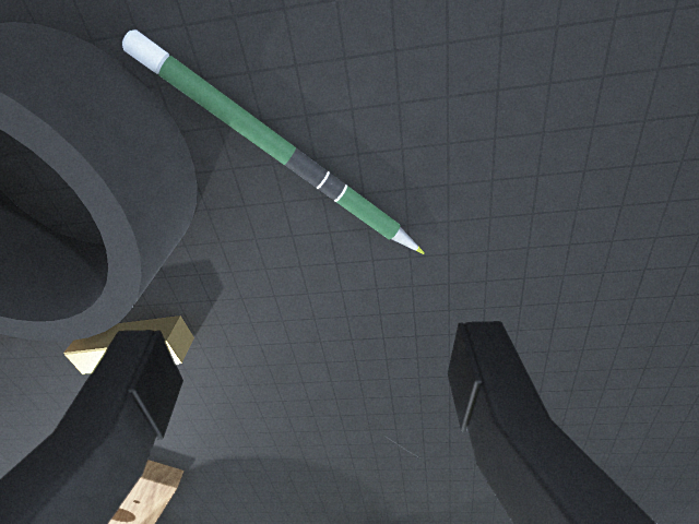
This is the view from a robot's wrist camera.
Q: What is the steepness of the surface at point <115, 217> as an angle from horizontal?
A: 0 degrees
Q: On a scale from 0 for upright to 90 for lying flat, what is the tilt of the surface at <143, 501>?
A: 89 degrees
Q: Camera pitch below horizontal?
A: 54 degrees
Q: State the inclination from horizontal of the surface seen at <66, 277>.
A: 90 degrees
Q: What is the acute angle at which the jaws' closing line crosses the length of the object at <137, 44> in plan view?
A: 39 degrees
